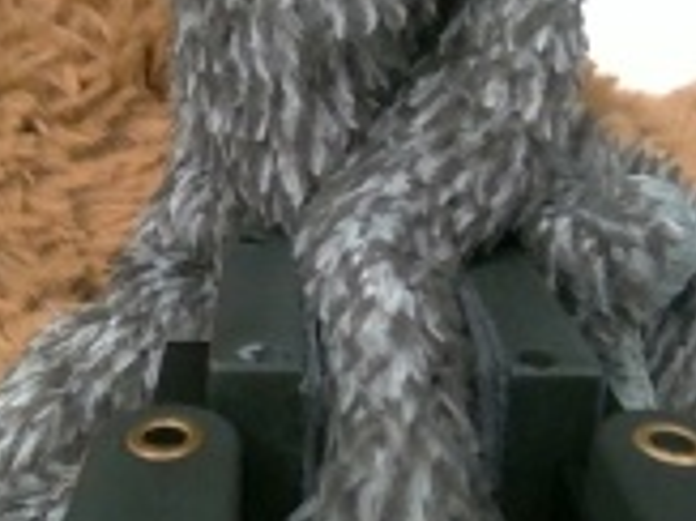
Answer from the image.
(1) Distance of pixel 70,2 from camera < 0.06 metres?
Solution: No.
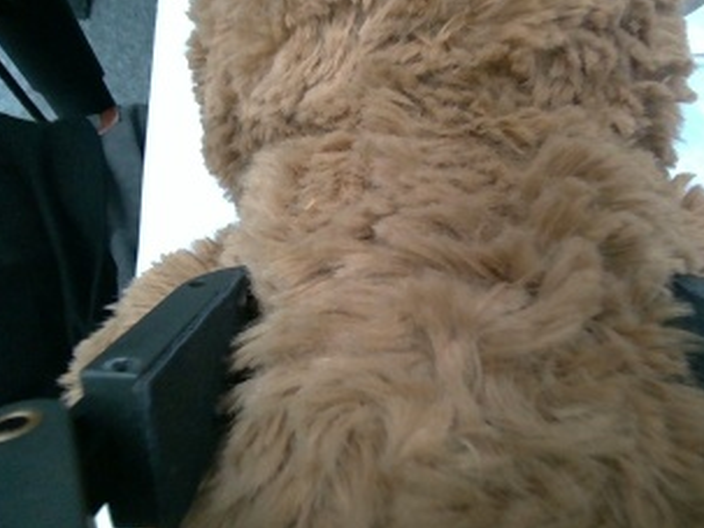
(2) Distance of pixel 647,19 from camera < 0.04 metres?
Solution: No.
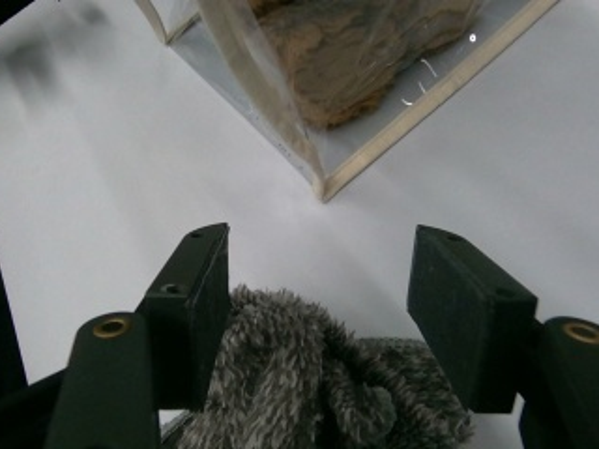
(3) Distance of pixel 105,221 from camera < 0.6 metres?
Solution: Yes.
